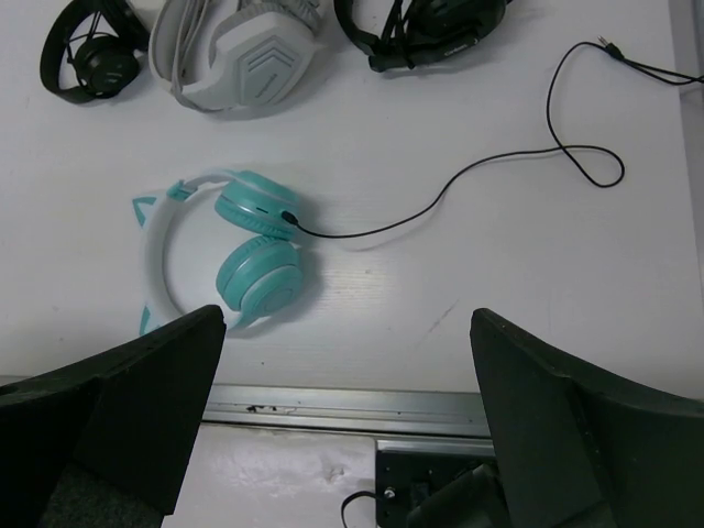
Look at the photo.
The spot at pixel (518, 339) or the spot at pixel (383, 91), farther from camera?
spot at pixel (383, 91)
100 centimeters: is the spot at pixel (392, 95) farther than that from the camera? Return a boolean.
false
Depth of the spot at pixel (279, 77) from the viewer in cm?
44.8
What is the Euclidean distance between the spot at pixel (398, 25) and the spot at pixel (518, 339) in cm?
40.9
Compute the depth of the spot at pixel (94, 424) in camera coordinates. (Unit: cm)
7.8
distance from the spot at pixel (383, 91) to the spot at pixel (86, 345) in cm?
46.2
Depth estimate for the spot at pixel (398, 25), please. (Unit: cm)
42.8
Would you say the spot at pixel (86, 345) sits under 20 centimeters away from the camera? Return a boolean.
false
